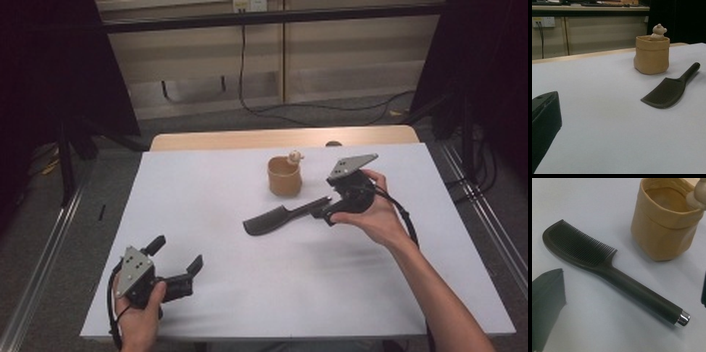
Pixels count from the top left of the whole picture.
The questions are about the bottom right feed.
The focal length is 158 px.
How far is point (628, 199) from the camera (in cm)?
27.9
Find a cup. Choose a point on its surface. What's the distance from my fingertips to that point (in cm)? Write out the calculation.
Where the fingertips would meet: at (631, 273), depth ≈ 11.2 cm
Cup: at (662, 224), depth ≈ 16.4 cm
Forward = object depth - fingertip depth = 16.4 - 11.2 = 5.2 cm
Right of the fingertips ≈ 3.7 cm
Down from the fingertips ≈ -4.8 cm
Straight-line distance = sqrt(forward^2 + right^2 + down^2) = sqrt(5.2^2 + 3.7^2 + (-4.8)^2) = 8.0 cm
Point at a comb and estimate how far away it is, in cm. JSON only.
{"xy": [610, 271], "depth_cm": 18.6}
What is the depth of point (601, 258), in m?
0.199
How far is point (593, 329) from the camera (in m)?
0.164
